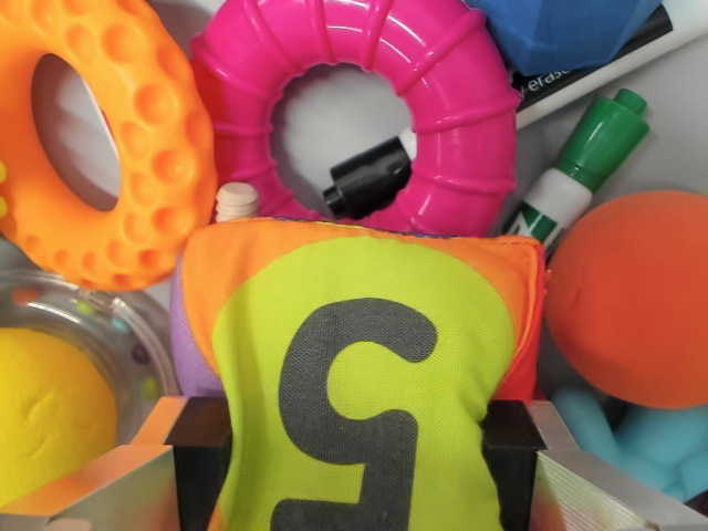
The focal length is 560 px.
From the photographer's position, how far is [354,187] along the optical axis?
16.5 cm

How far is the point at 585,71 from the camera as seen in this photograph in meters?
0.154

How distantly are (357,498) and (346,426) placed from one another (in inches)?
0.51

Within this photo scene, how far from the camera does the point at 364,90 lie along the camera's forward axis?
6.68 inches

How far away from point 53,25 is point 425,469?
0.419 ft

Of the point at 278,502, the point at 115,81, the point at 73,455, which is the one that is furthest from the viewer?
the point at 73,455

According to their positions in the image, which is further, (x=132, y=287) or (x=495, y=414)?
(x=132, y=287)

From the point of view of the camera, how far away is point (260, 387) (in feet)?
0.346

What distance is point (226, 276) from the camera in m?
0.109

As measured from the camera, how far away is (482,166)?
14.0 centimetres

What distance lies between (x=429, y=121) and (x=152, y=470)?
0.323ft

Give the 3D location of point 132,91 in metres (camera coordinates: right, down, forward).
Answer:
(-0.052, -0.040, 0.128)

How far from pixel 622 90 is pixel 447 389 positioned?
0.112 meters

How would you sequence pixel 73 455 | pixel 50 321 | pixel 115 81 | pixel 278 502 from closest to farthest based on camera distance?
pixel 278 502
pixel 115 81
pixel 73 455
pixel 50 321

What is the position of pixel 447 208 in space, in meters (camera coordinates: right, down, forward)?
(0.022, -0.015, 0.146)

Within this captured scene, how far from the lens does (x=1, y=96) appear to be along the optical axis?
0.512 ft

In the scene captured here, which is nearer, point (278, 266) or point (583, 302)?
point (278, 266)

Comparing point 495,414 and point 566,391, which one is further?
point 566,391

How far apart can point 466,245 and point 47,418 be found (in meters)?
0.121

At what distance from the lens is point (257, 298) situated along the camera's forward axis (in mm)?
108

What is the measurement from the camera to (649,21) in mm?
149

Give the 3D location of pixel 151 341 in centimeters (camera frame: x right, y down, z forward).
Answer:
(-7.1, 2.5, 19.1)
